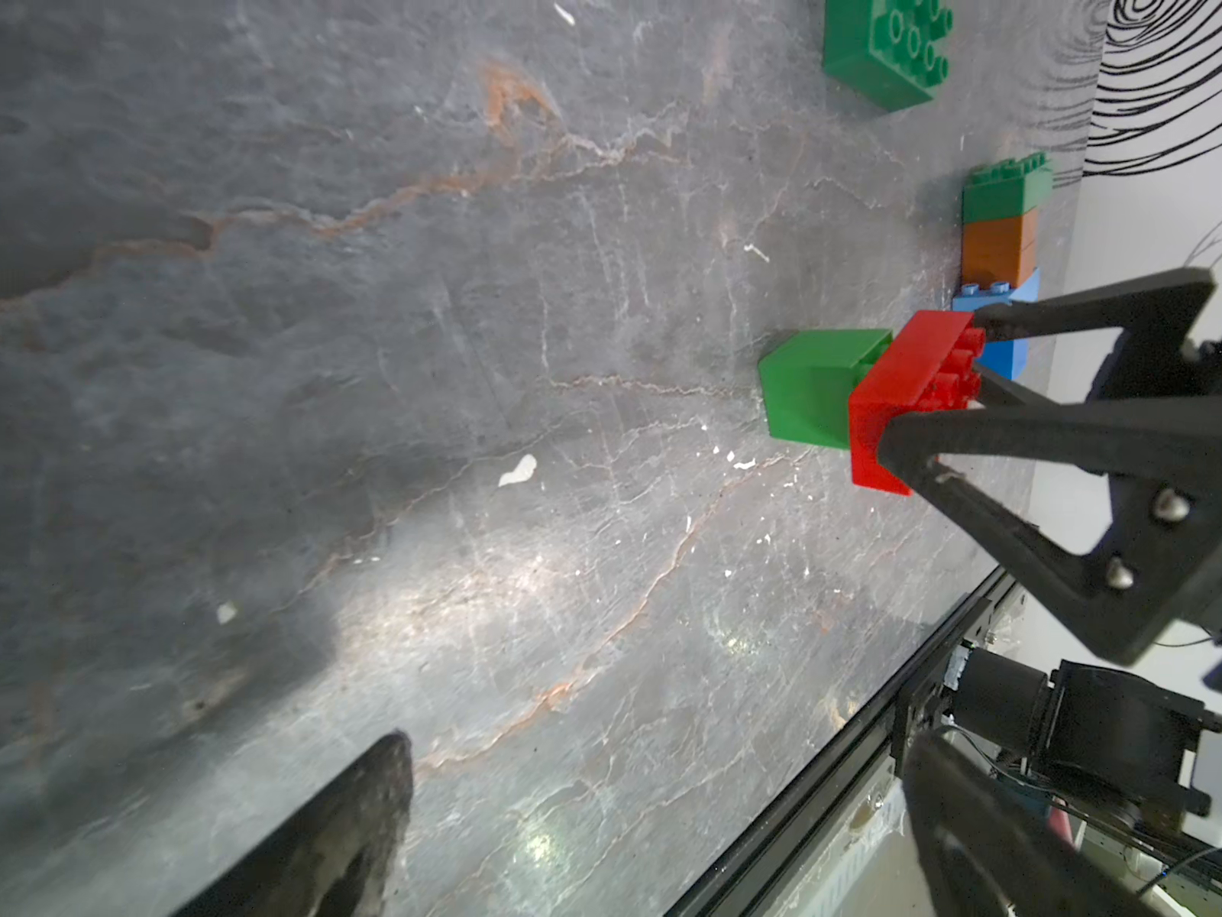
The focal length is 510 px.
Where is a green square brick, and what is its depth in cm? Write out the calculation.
Location: (814, 371)
Endpoints: (825, 330), (825, 445)
Size in the image = 445 - 330 = 115 px
Physical size: about 4.2 cm
Depth = focal length * physical size / size in the image = 510 * 4.2 / 115 = 18.6 cm
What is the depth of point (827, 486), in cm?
25.1
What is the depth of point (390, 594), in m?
0.117
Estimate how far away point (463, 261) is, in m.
0.116
